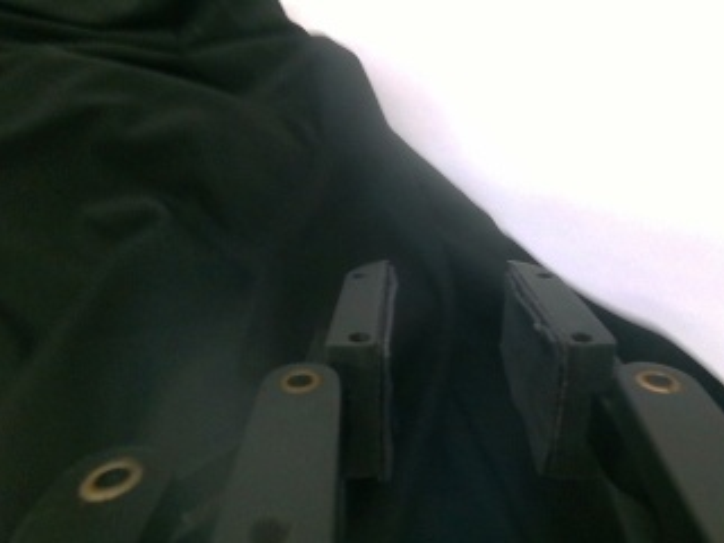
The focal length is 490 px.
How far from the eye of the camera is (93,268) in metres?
0.17

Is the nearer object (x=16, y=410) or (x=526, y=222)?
(x=16, y=410)

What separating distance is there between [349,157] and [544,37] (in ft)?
0.39

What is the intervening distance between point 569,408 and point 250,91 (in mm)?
178

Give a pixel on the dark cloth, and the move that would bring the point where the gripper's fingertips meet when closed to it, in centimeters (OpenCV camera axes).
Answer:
[150, 227], offset (-9.0, -2.1, 6.2)

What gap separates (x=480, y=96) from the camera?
204 mm

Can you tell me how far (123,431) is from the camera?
128mm

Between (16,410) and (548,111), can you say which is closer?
(16,410)

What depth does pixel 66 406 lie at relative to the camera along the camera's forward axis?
5.20 inches

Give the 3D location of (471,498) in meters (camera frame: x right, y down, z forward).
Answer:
(0.024, 0.049, 0.104)

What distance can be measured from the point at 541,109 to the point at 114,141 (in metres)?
0.17

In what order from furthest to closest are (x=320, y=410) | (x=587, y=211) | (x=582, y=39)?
1. (x=582, y=39)
2. (x=587, y=211)
3. (x=320, y=410)

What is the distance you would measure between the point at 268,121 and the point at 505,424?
0.462ft

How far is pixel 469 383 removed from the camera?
0.415 feet

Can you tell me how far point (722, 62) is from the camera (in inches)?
7.66

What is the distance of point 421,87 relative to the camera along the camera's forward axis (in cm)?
21.2

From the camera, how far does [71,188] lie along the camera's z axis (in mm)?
185

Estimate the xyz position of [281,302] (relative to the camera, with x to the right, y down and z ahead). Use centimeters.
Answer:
(-2.4, 0.9, 15.3)
